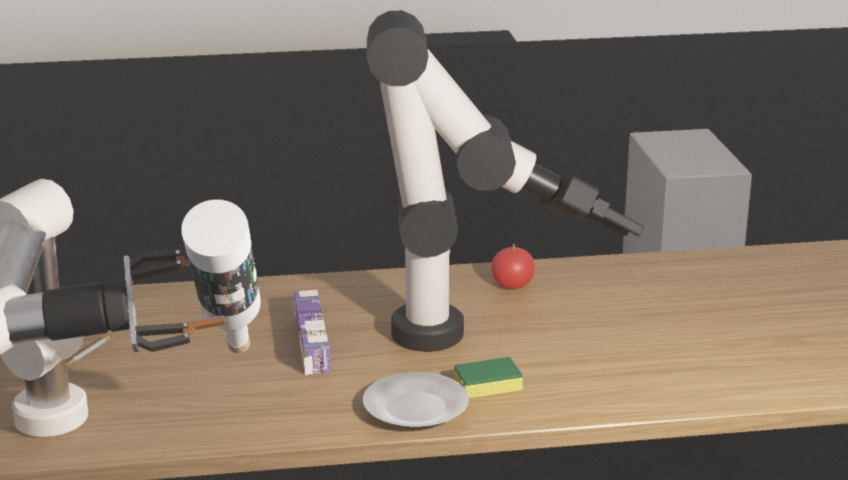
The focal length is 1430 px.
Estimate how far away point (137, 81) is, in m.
6.318
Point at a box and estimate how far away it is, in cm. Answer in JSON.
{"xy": [311, 332], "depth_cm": 216.4}
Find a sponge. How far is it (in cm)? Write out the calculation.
Location: (489, 377)
Opposite edges: (458, 382), (520, 372)
Apparent size = sqrt((520 - 458)**2 + (382 - 372)**2) = 63 px
True size ~ 9.2 cm
Distance from the camera = focal length * true size / apparent size = 1430 * 9.2 / 63 = 208.8 cm
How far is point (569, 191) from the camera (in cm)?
210.1
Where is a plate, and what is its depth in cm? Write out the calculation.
Location: (416, 399)
Opposite edges: (363, 399), (468, 399)
Apparent size = 468 - 363 = 105 px
True size ~ 14.9 cm
Distance from the camera = focal length * true size / apparent size = 1430 * 14.9 / 105 = 202.9 cm
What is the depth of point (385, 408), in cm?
203.2
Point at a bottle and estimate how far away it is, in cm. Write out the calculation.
Location: (223, 267)
Opposite edges: (195, 283), (254, 269)
Apparent size = sqrt((254 - 195)**2 + (283 - 269)**2) = 61 px
True size ~ 7.2 cm
Distance from the camera = focal length * true size / apparent size = 1430 * 7.2 / 61 = 168.8 cm
